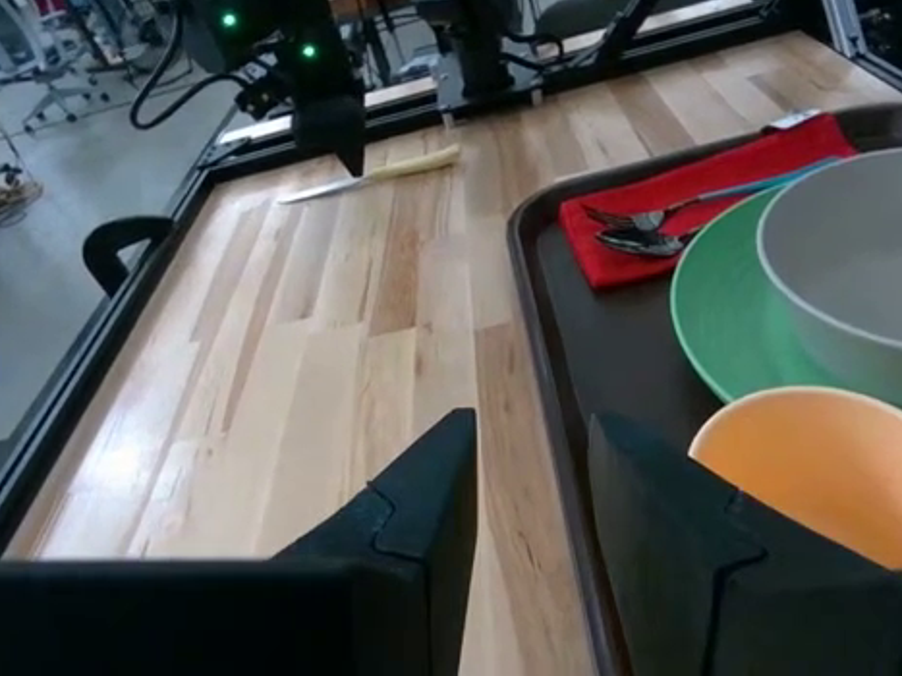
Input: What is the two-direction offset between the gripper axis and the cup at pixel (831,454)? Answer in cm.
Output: 12 centimetres right, 7 centimetres down.
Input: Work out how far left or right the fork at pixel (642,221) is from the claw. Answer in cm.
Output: 11 centimetres right.
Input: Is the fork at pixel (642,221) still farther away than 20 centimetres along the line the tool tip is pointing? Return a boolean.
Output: True
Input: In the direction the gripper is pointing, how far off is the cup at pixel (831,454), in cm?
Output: 11 centimetres.
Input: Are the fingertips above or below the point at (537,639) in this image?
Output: Above.
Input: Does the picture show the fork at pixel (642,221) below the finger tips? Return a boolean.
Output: False.
